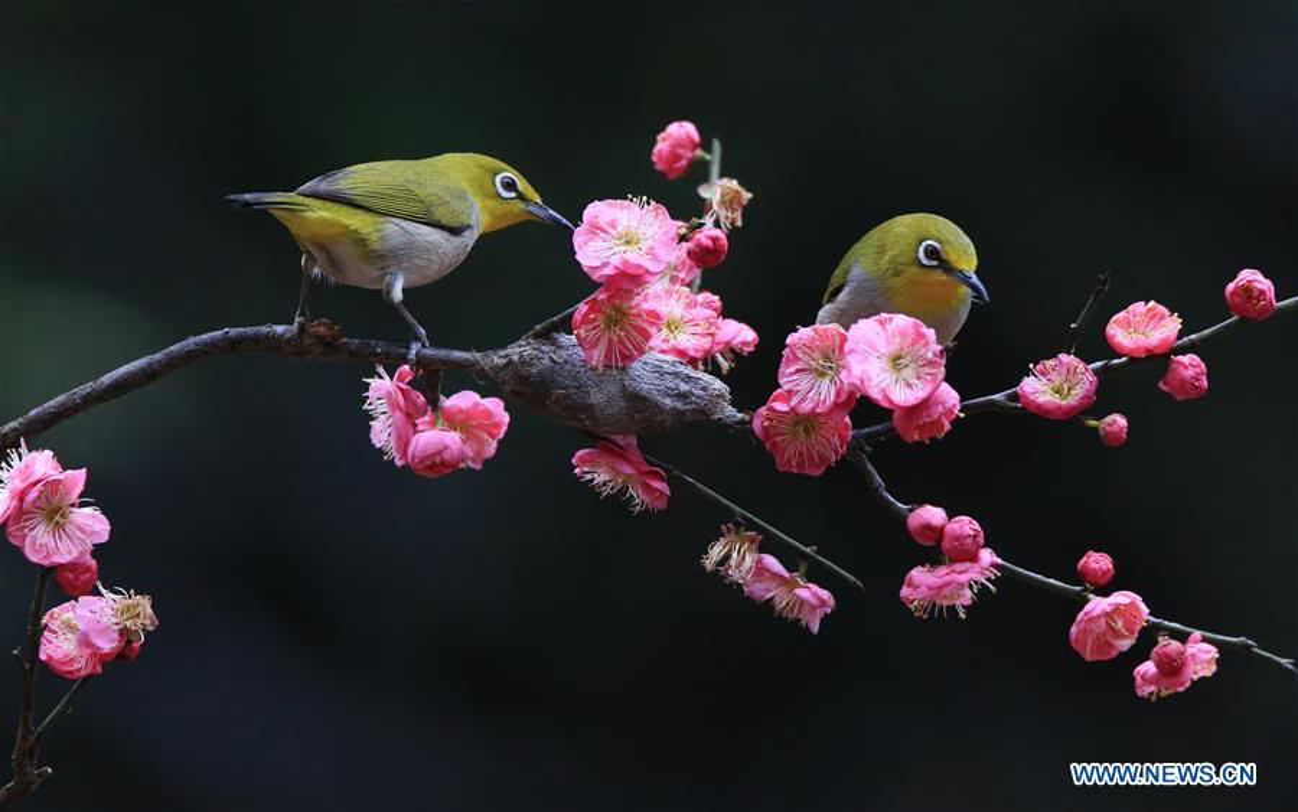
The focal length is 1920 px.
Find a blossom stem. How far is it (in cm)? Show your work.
Pixel: (757, 521)
Edge pixels: (642, 452), (864, 587)
Size in pixels = sqrt((864 - 642)**2 + (587 - 452)**2) = 260 px
True size ~ 7.6 cm
Depth = focal length * true size / size in pixels = 1920 * 7.6 / 260 = 56.1 cm
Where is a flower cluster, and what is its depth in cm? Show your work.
Pixel: (848, 378)
Edge pixels: (753, 427), (945, 355)
Size in pixels = sqrt((945 - 753)**2 + (427 - 355)**2) = 205 px
True size ~ 5.7 cm
Depth = focal length * true size / size in pixels = 1920 * 5.7 / 205 = 53.4 cm
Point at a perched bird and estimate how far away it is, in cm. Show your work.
Pixel: (400, 222)
Edge pixels: (227, 199), (538, 199)
Size in pixels = 538 - 227 = 311 px
True size ~ 10.2 cm
Depth = focal length * true size / size in pixels = 1920 * 10.2 / 311 = 63.0 cm
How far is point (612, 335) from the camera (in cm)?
54.4
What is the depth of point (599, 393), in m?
0.548
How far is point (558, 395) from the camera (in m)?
0.547
